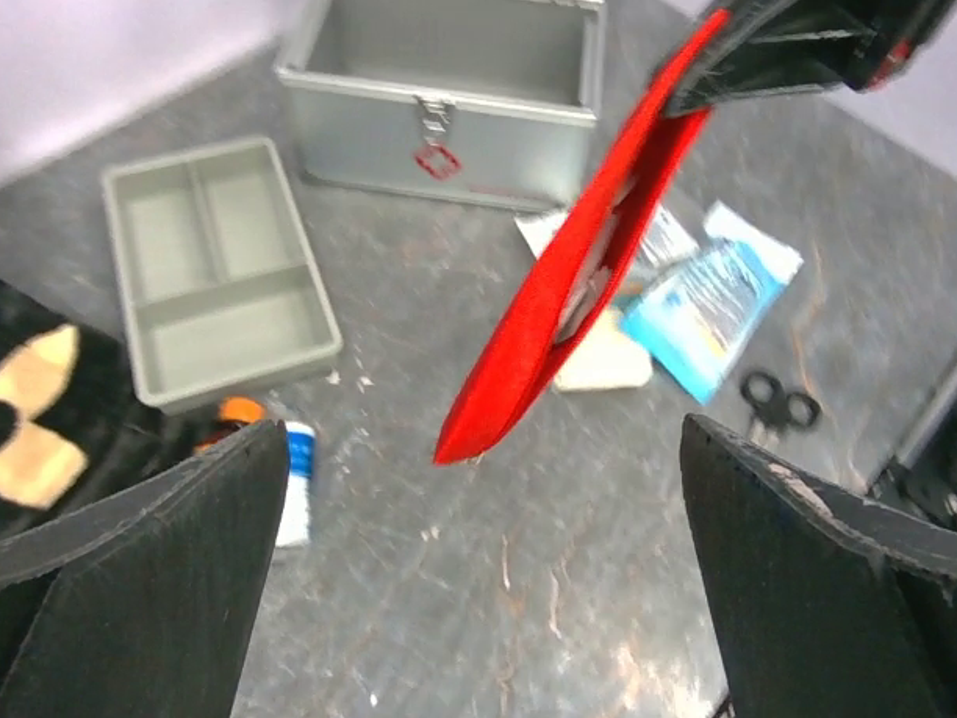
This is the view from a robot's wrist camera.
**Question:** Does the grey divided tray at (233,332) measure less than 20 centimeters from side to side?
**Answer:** Yes

